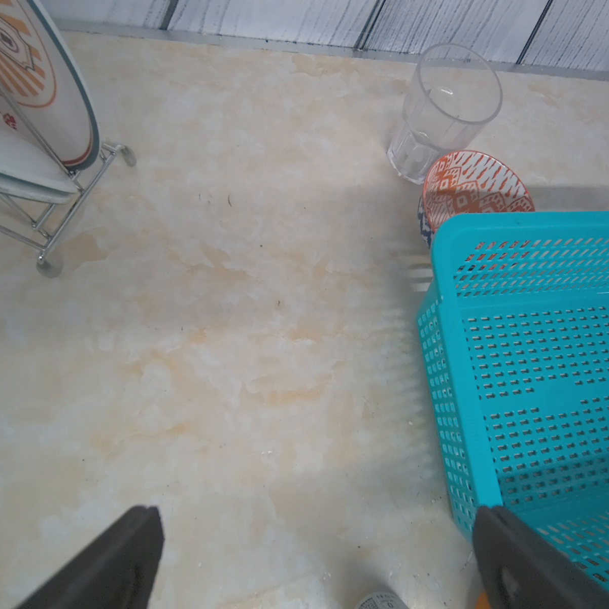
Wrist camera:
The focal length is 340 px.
Operator: For pointing straight at the orange-patterned bowl near x=470, y=184, is the needed shift up or down in the camera frame?
Robot: up
Operator: On which side, left or right, of the fingers is the orange-patterned bowl near x=470, y=184?
Robot: right
Operator: How much more forward travel do the fingers need to be level with the orange-patterned bowl near x=470, y=184 (cm)? No need to be exact.
Robot: 29 cm
